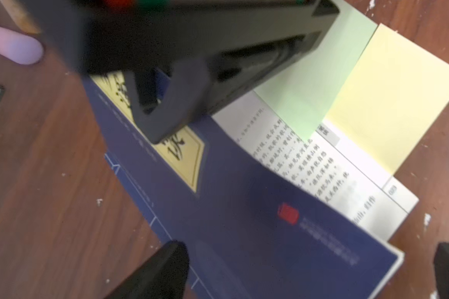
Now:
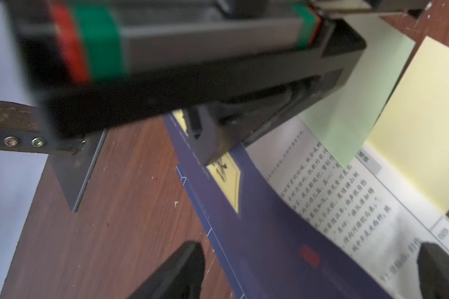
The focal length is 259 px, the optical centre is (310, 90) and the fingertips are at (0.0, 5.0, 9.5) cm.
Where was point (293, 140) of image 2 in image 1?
[252, 118]
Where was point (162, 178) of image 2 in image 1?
[79, 174]
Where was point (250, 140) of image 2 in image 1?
[216, 109]
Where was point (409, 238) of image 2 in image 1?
[365, 197]
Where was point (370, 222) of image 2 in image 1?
[330, 188]
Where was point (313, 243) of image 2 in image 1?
[292, 200]
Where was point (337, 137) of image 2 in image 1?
[298, 113]
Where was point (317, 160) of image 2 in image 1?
[278, 136]
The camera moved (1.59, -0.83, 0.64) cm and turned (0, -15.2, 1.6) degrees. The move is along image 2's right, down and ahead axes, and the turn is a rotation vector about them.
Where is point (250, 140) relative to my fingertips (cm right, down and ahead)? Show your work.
In image 1: (216, 109)
Lens distortion: small
With the camera's turn undone = (216, 109) rotated by (0, 15.2, -1.6) degrees = (289, 109)
Shift in x = 289 - 250 = 39 px
Pixels from centre = 289 - 310 = -21 px
Depth = (focal length * move right - pixels from centre * move ahead) / shift = (259 * 1.59 - (-21) * 0.64) / 39 = (411.81 - (-13.44)) / 39 = 425.25 / 39 = 10.9 cm
Right of the camera = (x - centre x) * depth / focal length = (250 - 310) * 10.9 / 259 = -2.5 cm
Down from the camera = (y - centre y) * depth / focal length = (140 - 90) * 10.9 / 259 = 2.1 cm
Offset = (right, down, depth) - fingertips = (-2.5, 2.1, 10.9) - (0.0, 5.0, 9.5) = (-2.5, -2.9, 1.4) cm
Is that point where the fingertips would close? no
